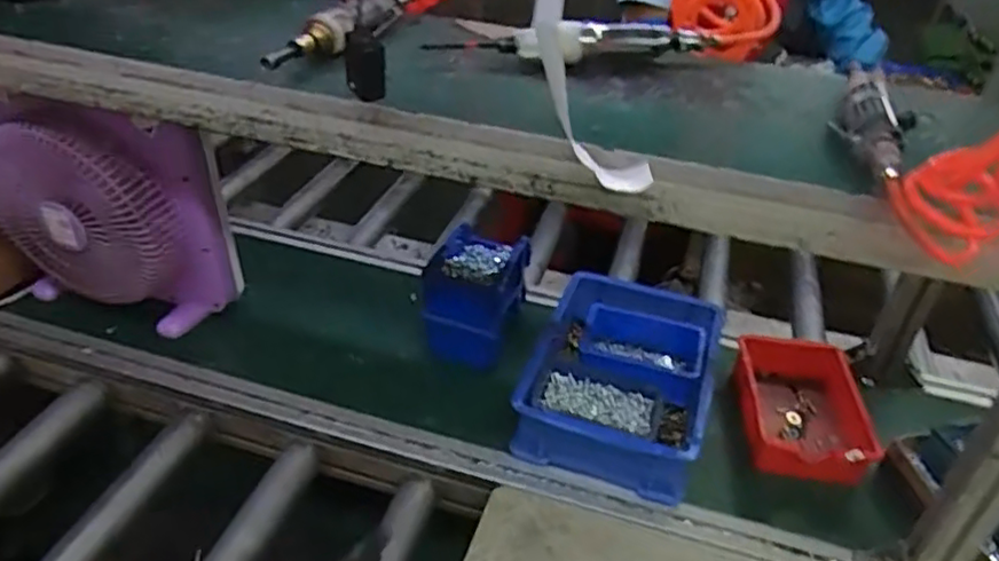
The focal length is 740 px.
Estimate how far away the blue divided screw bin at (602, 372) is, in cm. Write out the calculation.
Edge pixels: (648, 286), (588, 475)
Physical span ≈ 24.9 cm
Span in the image = sqrt((648 - 588)^2 + (475 - 286)^2) = 198 px
Distance from the camera = focal length * physical span / span in the image = 740 * 24.9 / 198 = 93.1 cm
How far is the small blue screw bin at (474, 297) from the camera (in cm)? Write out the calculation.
Edge pixels: (469, 225), (469, 367)
Physical span ≈ 19.3 cm
Span in the image = 367 - 225 = 142 px
Distance from the camera = focal length * physical span / span in the image = 740 * 19.3 / 142 = 100.6 cm
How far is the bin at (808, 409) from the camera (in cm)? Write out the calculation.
Edge pixels: (741, 416), (870, 416)
Physical span ≈ 16.3 cm
Span in the image = 870 - 741 = 129 px
Distance from the camera = focal length * physical span / span in the image = 740 * 16.3 / 129 = 93.5 cm
